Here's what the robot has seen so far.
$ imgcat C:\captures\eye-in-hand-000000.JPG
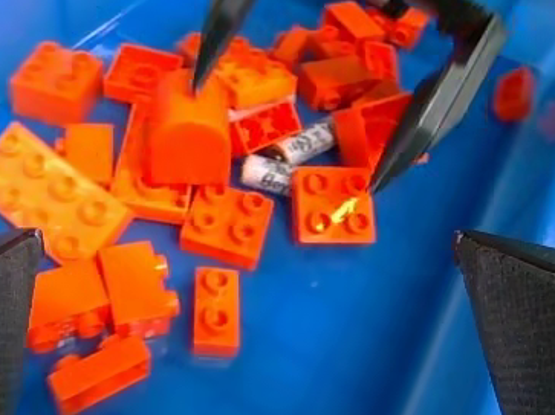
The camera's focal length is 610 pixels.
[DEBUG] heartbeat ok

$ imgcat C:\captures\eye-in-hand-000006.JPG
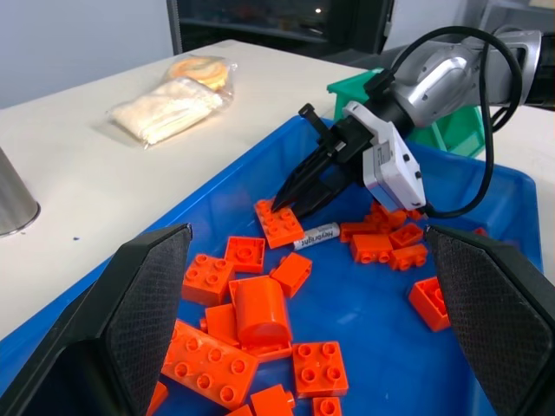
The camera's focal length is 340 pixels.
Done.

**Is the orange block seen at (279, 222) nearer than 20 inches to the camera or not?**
Yes.

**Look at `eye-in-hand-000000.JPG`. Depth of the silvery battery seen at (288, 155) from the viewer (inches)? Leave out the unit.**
10.0

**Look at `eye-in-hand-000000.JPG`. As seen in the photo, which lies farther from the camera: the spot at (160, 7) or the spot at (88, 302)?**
spot at (160, 7)

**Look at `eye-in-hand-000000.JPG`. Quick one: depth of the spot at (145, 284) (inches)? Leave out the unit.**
7.7

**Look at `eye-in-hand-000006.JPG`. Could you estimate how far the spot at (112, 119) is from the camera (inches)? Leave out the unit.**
18.9

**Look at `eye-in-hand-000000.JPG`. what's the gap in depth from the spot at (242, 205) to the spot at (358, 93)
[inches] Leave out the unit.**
2.6

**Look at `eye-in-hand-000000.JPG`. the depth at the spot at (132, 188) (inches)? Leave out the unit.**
8.8

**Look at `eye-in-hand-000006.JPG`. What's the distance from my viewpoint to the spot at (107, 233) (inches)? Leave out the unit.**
11.8

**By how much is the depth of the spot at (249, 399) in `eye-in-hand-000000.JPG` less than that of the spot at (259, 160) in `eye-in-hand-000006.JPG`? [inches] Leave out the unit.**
4.3

